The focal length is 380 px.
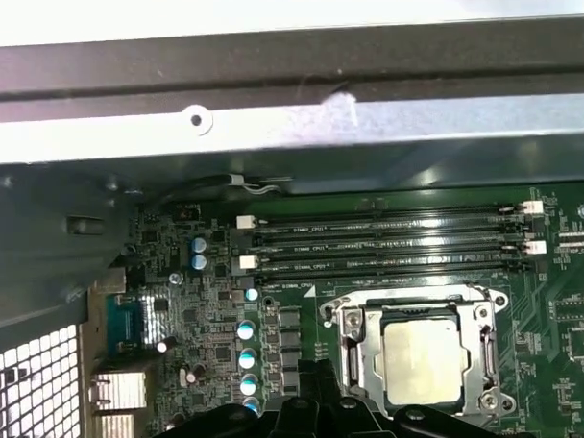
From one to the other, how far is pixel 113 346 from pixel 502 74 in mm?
203

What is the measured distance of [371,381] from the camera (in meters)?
0.197

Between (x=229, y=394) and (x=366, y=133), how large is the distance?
0.603 feet

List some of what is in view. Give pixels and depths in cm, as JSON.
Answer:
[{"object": "silver cpu cover", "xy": [367, 357], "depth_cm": 19.8}]

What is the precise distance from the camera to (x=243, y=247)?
7.45 inches

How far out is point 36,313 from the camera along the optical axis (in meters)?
0.133

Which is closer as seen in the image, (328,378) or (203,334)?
(328,378)

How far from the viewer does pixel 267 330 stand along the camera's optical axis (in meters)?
0.204

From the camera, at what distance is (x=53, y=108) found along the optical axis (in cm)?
6.0

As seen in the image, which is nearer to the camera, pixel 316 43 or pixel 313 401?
pixel 316 43

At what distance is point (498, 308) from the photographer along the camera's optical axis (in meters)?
0.206

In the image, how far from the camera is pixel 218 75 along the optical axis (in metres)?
0.059

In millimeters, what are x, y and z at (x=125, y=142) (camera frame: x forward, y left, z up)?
(60, 27, 12)

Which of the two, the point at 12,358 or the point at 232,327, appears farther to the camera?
the point at 232,327

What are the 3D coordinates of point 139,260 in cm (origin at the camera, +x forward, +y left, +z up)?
(20.5, 8.3, -2.3)

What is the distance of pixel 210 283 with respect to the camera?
0.206 metres

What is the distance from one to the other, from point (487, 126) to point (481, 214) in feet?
0.533

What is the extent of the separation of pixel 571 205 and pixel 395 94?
0.672ft
